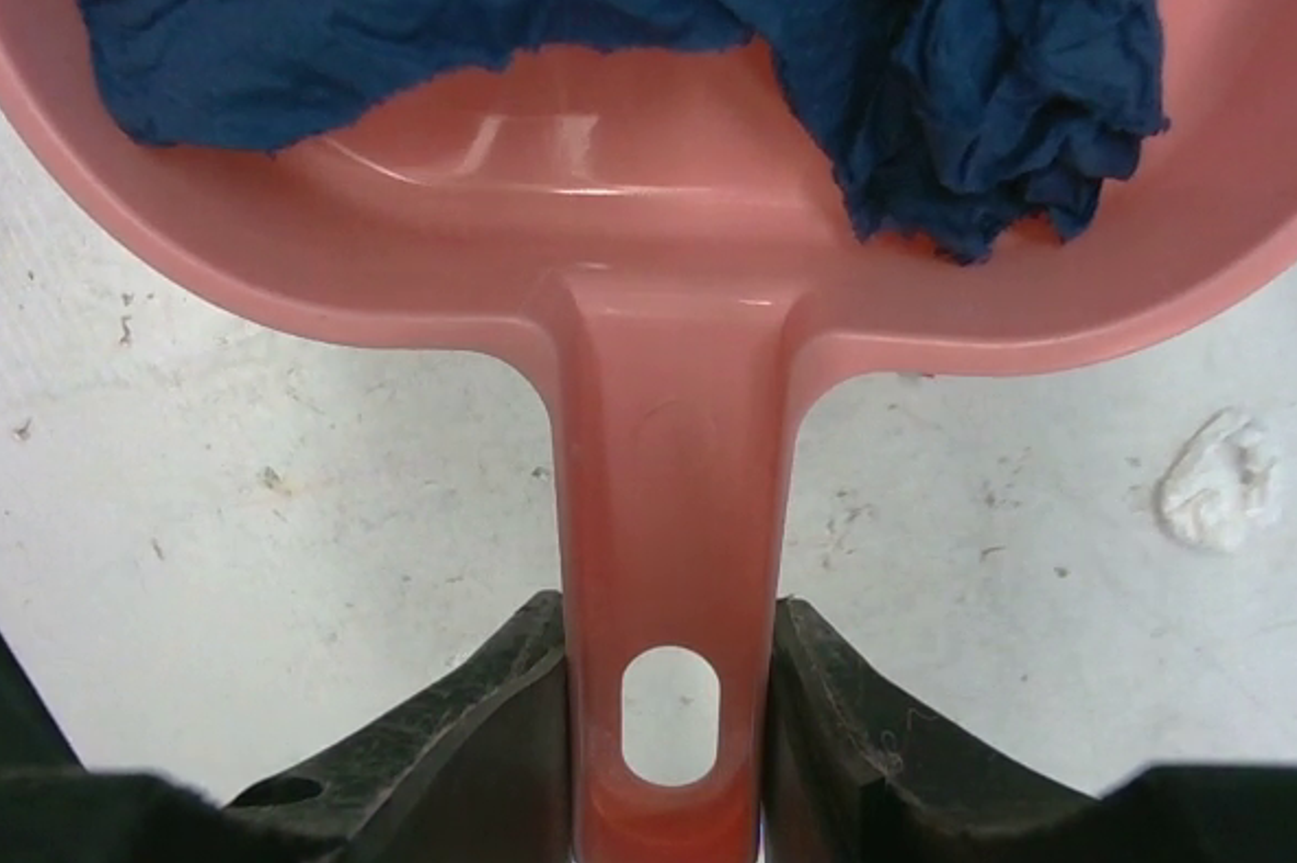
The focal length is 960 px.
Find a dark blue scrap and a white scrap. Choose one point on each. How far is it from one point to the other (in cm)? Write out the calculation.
Dark blue scrap: at (969, 82), depth ≈ 9.7 cm
White scrap: at (1219, 487), depth ≈ 32.4 cm
Offset in the image plane ≈ 15.8 cm
Depth offset = 32.4 − 9.7 = 22.7 cm
Distance = √(offset in the image plane² + depth offset²) = √(15.8² + 22.7²) = 27.7 cm
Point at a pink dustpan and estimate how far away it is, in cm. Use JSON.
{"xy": [568, 215], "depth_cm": 12.2}
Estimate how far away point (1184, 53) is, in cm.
11.0
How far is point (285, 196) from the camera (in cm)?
11.6
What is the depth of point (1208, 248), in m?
0.098
